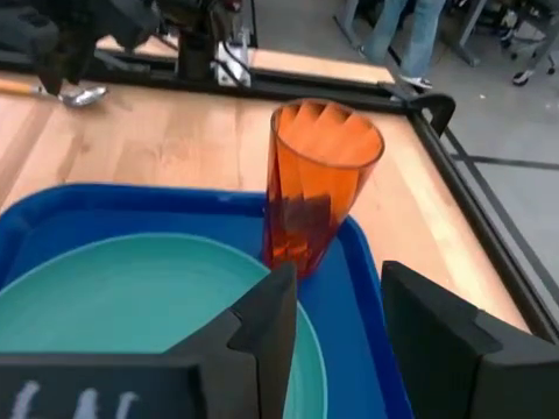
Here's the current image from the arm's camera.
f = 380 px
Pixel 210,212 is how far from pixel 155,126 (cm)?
17 cm
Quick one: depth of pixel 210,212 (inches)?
16 in
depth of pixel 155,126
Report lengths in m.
0.51 m
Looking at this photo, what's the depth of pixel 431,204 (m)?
0.50 m
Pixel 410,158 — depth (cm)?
57 cm
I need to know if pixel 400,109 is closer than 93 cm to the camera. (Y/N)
Y
